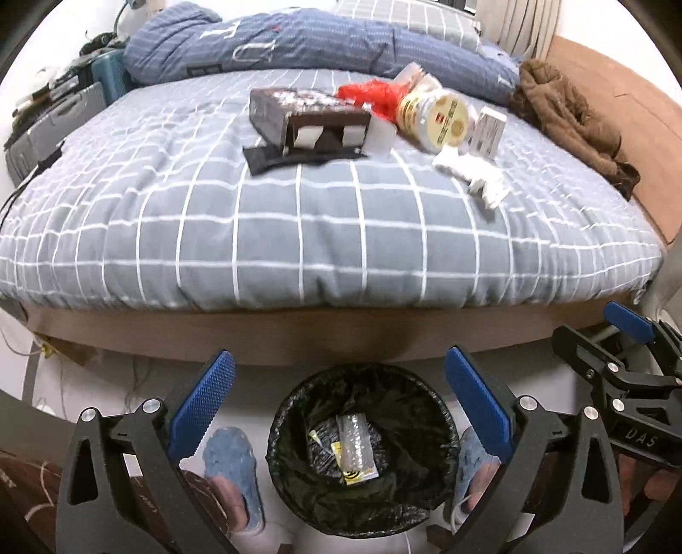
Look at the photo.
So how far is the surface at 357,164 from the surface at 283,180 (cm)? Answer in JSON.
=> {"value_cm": 7}
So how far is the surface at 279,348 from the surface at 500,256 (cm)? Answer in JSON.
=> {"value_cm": 27}
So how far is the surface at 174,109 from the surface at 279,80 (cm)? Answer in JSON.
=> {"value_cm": 30}
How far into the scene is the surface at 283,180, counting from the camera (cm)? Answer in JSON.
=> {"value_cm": 20}
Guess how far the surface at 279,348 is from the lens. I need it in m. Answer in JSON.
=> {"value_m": 0.32}
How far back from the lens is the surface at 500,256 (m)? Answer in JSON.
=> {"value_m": 0.20}
